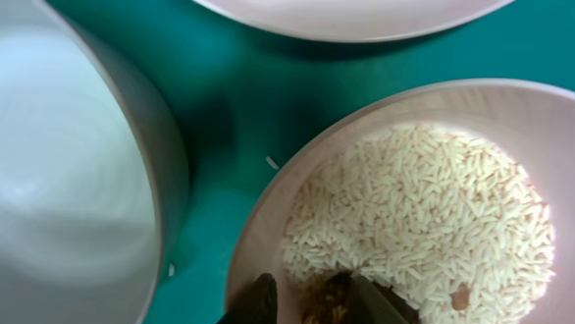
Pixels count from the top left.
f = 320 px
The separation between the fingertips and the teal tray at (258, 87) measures 2.8 inches.
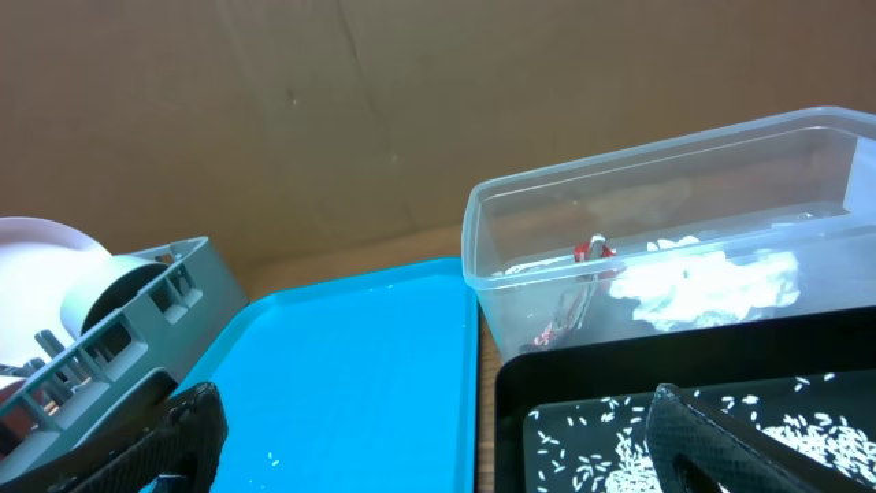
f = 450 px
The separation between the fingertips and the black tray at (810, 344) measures 11.1 inches.
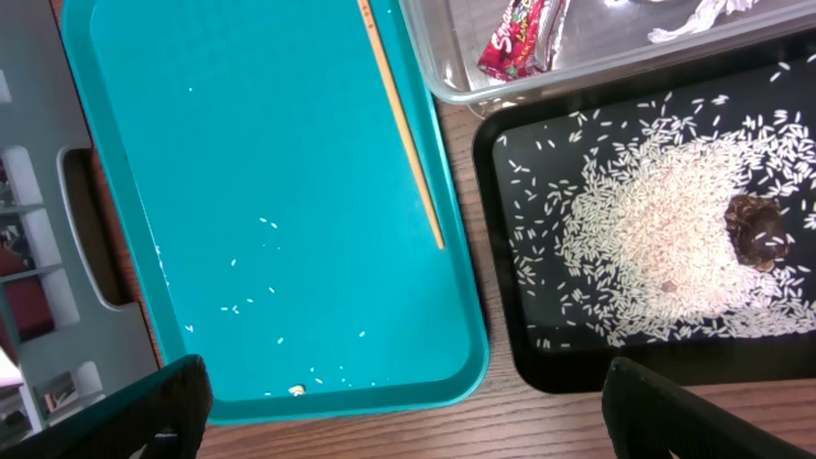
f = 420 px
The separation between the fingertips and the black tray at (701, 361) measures 10.4 inches.
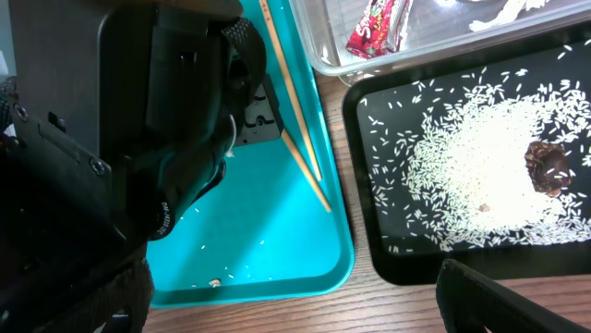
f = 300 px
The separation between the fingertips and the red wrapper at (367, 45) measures 9.0 inches.
